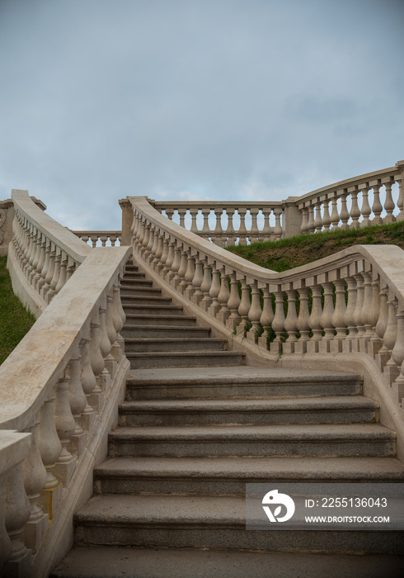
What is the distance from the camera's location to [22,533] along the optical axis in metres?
2.38

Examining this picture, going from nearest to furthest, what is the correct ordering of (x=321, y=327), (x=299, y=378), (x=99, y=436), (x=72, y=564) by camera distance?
(x=72, y=564) < (x=99, y=436) < (x=299, y=378) < (x=321, y=327)

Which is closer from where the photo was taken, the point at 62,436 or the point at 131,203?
the point at 62,436

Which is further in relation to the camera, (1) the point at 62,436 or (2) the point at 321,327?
(2) the point at 321,327

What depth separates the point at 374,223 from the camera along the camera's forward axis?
8734 millimetres

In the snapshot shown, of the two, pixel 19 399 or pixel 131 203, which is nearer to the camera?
pixel 19 399

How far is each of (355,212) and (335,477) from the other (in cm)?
675

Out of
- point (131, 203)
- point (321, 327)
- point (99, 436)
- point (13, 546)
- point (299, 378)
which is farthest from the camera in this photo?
point (131, 203)

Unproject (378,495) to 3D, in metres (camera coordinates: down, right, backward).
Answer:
(1.26, 1.07, -3.06)

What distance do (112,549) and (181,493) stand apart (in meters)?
0.55

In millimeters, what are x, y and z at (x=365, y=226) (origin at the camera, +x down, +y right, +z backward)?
(-1059, 2784, -8539)

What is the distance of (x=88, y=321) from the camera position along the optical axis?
3.30 m

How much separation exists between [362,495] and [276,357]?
8.19 feet

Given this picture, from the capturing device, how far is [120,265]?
432cm

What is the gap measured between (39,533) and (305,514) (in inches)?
56.9

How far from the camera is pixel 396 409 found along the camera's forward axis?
142 inches

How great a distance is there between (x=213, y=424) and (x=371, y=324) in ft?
5.10

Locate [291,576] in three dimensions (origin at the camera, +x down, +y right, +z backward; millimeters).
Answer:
(1433, 446, -2504)

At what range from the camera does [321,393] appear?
4234 millimetres

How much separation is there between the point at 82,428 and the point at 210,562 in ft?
3.84

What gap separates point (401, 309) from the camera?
3.46 meters

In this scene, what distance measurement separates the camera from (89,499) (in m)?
3.16

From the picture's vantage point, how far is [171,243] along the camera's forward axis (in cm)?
800
